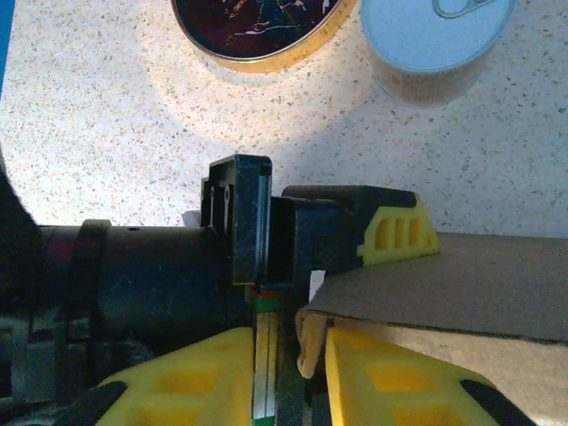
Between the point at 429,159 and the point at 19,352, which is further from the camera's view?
the point at 429,159

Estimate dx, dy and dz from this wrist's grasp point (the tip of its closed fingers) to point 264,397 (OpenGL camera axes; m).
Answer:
(-0.007, -0.015, -0.001)

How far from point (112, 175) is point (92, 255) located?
0.864 ft

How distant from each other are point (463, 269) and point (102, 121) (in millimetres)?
331

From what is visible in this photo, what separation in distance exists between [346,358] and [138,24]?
34.8 centimetres

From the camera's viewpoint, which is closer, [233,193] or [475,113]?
[233,193]

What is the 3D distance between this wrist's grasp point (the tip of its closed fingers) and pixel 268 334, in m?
0.007

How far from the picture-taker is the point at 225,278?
96 mm

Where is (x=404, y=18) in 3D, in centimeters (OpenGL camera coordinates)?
(6.3, 10.5, -18.1)

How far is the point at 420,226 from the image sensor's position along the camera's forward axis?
0.134 meters

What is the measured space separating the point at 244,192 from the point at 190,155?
0.728ft

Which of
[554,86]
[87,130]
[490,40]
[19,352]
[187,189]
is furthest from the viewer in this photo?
[87,130]

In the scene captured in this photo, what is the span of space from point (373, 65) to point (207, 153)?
0.146 m

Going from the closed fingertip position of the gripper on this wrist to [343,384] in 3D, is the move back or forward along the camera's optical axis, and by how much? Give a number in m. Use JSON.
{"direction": "back", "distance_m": 0.028}

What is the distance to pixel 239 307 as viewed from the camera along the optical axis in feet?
0.312

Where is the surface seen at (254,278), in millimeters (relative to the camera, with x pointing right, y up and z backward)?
(-8, -16, -91)

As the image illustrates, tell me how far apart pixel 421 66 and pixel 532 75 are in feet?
0.304

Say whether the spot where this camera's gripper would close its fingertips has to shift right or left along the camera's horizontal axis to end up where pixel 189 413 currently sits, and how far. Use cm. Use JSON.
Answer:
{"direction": "left", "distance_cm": 1.7}

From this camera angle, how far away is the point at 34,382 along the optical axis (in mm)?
74

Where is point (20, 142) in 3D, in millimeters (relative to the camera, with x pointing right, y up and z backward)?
(-278, 78, -361)

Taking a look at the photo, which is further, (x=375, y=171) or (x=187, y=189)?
(x=187, y=189)

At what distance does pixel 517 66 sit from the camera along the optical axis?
218 mm

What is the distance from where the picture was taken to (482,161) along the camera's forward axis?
8.85 inches

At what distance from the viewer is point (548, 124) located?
213 mm

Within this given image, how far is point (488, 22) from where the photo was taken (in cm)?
17.0

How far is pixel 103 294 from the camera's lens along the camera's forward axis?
85mm

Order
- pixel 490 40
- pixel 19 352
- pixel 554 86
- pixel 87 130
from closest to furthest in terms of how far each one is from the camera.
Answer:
pixel 19 352, pixel 490 40, pixel 554 86, pixel 87 130
